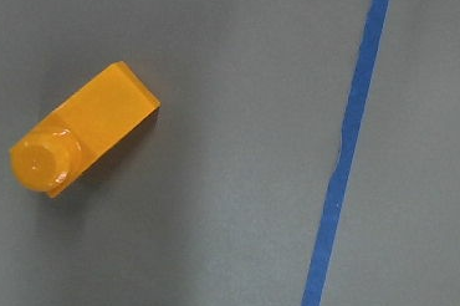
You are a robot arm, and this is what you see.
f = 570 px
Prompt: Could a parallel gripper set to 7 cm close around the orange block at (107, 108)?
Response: yes

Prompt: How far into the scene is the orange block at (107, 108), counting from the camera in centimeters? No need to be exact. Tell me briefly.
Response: 28 cm, roughly.

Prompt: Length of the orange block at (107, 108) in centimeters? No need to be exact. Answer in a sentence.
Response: It's 7 cm long.

